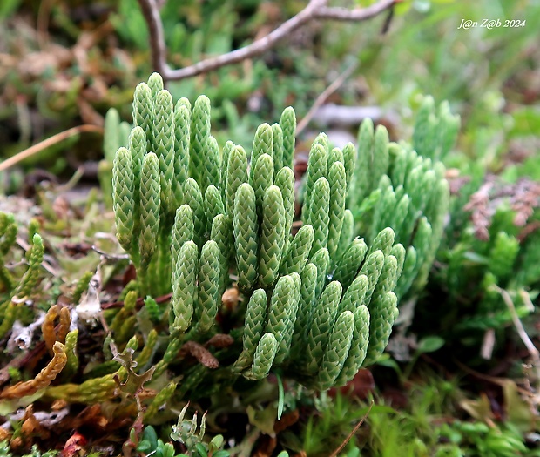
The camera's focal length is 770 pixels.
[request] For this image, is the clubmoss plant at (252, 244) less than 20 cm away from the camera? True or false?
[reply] True.
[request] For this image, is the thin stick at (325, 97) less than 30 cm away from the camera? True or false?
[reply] True.
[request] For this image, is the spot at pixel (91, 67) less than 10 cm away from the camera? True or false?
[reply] False.
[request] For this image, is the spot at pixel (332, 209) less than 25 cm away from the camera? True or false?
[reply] True.
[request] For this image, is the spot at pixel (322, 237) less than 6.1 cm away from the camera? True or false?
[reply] False.
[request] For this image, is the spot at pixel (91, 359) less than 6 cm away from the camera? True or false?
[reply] False.
